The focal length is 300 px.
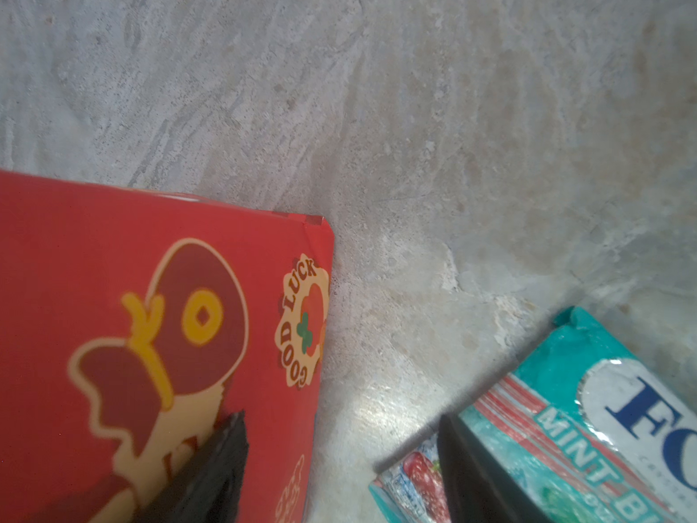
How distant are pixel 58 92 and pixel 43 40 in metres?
0.046

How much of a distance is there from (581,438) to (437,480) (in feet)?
0.241

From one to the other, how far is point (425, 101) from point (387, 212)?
0.196 ft

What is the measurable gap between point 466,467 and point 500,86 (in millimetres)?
160

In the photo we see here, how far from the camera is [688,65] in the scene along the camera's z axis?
0.132m

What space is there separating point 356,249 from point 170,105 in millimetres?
172

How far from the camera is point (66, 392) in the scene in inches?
2.05

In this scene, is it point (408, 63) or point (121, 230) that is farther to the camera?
point (408, 63)

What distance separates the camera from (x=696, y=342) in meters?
0.140

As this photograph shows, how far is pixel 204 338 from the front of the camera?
0.082 meters

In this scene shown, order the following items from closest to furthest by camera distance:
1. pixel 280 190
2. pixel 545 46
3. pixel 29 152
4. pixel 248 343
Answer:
pixel 248 343
pixel 545 46
pixel 280 190
pixel 29 152

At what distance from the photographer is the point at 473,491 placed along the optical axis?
0.237ft

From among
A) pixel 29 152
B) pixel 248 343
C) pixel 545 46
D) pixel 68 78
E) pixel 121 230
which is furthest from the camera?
pixel 29 152

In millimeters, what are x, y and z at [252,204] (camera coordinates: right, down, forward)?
(-66, -36, 203)

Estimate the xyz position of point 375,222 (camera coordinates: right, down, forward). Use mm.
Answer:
(15, -22, 179)

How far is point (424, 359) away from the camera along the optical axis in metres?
0.177

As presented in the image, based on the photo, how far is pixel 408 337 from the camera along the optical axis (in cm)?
17.8

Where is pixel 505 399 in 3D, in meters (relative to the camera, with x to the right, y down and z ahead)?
(0.079, 0.065, 0.153)

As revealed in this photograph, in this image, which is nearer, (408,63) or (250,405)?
(250,405)

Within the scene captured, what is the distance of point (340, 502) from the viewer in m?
0.202

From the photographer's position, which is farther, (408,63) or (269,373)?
(408,63)

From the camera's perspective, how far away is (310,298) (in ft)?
0.511

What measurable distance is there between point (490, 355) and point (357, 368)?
0.078 meters
